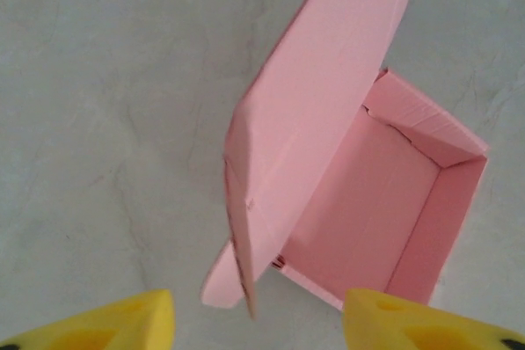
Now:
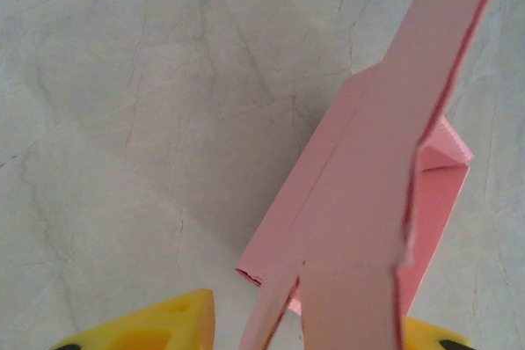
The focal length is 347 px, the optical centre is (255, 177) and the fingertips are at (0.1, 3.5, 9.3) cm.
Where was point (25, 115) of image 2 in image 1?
[118, 140]
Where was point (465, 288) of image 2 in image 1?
[518, 293]
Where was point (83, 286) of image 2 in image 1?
[155, 268]
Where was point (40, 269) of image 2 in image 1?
[125, 254]
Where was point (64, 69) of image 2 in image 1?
[145, 104]
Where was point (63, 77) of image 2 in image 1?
[144, 111]
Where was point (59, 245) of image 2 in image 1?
[139, 237]
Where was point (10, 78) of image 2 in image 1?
[109, 114]
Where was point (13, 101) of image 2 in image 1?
[111, 131]
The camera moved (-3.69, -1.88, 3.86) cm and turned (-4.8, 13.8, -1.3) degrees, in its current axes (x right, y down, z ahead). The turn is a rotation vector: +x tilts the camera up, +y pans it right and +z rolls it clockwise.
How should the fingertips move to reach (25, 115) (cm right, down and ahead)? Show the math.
Match in image 1: (118, 140)
Lens distortion: small, but the point shifts too little to triangulate reliably
Depth ≈ 21.4 cm
Right of the camera ≈ -14.4 cm
Down from the camera ≈ -3.8 cm
Offset = (right, down, depth) − fingertips = (-14.4, -3.8, 21.4) − (0.1, 3.5, 9.3) = (-14.5, -7.3, 12.1) cm
Between the fingers? no
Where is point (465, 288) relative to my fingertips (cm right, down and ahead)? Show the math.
Match in image 1: (518, 293)
Lens distortion: small
Without the rotation = (518, 293) rotated by (4.8, -13.8, 1.3) degrees = (399, 253)
Disparity in x = 399 − 465 = -66 px
Pixels from centre = 399 − 255 = 144 px
Depth = (focal length × move right − pixels from centre × move ahead) ÷ disparity = (347 × (-3.69) − 144 × 3.86) ÷ (-66) = (-1280.43 − 555.84) ÷ (-66) = -1836.27 ÷ (-66) = 27.8 cm
Right of the camera ≈ 17.1 cm
Down from the camera ≈ 9.1 cm
Offset = (right, down, depth) − fingertips = (17.1, 9.1, 27.8) − (0.1, 3.5, 9.3) = (17.0, 5.6, 18.5) cm
Between the fingers? no
